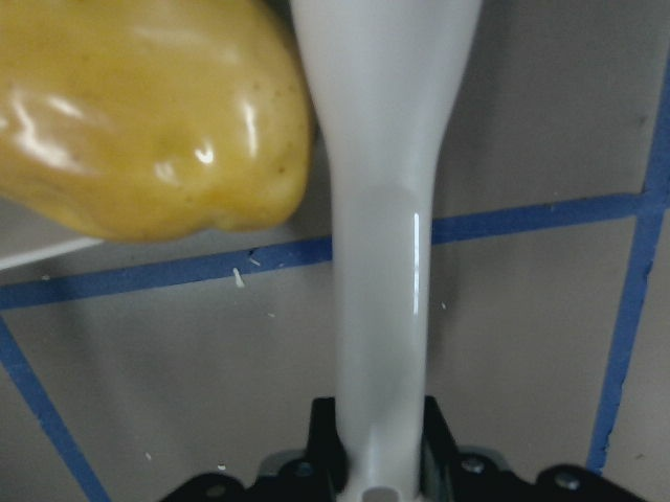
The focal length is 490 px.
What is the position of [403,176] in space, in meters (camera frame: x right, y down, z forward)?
(0.015, -0.017, 0.111)

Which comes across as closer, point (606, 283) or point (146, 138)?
point (146, 138)

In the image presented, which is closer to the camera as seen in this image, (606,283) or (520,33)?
(520,33)

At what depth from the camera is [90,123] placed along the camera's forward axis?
106 mm

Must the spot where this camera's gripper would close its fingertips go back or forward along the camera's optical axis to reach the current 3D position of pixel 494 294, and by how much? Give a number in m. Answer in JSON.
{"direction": "forward", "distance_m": 0.023}

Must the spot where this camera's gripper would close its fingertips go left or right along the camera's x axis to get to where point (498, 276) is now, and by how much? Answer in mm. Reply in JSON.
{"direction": "right", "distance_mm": 48}

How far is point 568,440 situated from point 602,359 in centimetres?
5.1

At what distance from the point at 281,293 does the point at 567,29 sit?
0.123m

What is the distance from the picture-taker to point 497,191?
0.163 m

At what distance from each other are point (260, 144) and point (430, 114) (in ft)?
0.130

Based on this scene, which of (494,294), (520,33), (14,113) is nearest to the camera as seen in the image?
(14,113)

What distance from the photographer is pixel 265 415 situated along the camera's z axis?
207mm

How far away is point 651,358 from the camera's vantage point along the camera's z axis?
0.207 metres

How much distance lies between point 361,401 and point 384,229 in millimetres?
45

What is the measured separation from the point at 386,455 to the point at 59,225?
116 millimetres

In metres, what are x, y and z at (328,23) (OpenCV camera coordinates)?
(-0.002, -0.048, 0.103)

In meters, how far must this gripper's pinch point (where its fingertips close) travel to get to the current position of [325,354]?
0.040

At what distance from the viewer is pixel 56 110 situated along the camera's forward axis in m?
0.104

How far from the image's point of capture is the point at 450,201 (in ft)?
0.536

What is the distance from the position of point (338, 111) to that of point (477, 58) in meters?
0.058

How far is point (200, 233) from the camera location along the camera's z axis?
162 mm

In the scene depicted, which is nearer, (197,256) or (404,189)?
(404,189)

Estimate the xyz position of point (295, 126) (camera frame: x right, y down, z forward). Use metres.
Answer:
(-0.010, -0.030, 0.117)

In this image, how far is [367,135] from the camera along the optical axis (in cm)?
10.8

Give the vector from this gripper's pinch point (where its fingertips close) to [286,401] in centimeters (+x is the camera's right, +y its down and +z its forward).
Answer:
(-3.3, 0.5, 4.3)

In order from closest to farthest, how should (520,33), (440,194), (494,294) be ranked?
(520,33)
(440,194)
(494,294)

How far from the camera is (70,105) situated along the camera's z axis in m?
0.104
